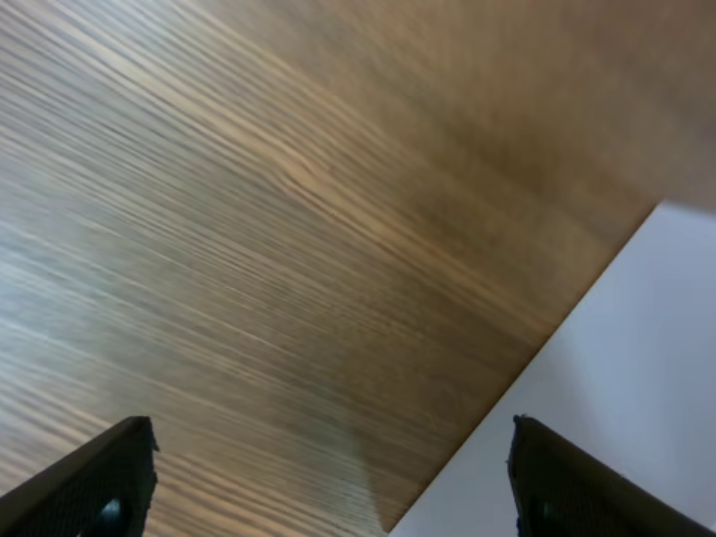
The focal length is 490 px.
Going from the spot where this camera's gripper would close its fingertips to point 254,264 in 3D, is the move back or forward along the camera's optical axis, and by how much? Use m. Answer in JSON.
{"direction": "forward", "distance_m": 0.089}

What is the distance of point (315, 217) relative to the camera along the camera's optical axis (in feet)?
0.595

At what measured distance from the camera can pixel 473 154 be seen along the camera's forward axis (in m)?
0.182

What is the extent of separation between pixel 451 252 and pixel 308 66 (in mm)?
87

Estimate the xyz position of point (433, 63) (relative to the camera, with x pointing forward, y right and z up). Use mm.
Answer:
(171, 26, 72)

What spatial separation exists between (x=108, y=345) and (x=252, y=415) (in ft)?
0.213

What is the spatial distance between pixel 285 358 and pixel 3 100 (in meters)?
0.136

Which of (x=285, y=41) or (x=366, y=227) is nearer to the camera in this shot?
(x=285, y=41)

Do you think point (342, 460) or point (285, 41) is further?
point (342, 460)

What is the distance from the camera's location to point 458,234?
0.626ft

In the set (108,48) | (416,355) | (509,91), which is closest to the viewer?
(108,48)

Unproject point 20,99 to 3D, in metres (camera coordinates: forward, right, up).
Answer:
(0.156, -0.114, 0.057)

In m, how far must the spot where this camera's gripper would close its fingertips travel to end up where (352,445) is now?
0.127

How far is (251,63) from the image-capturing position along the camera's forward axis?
16.3cm

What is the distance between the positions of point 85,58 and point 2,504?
0.146 meters

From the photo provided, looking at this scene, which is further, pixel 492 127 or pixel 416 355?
pixel 416 355

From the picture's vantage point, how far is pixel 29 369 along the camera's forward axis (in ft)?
0.604

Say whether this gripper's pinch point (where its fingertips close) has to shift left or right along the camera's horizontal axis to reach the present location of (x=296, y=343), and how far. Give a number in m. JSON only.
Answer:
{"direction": "left", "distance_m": 0.020}

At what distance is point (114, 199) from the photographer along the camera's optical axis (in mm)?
170

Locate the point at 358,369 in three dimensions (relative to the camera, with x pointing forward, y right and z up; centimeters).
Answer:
(20.3, 0.0, -4.2)

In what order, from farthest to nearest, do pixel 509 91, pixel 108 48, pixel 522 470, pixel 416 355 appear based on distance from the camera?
pixel 416 355, pixel 509 91, pixel 108 48, pixel 522 470

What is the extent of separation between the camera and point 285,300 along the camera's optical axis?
0.190 meters

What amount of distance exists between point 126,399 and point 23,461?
54mm

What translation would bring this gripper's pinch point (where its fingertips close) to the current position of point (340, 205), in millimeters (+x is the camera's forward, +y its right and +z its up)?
(86, -1, 58)

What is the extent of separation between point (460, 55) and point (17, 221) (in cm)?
16.9

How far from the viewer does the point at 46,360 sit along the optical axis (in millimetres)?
184

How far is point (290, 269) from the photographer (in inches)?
7.33
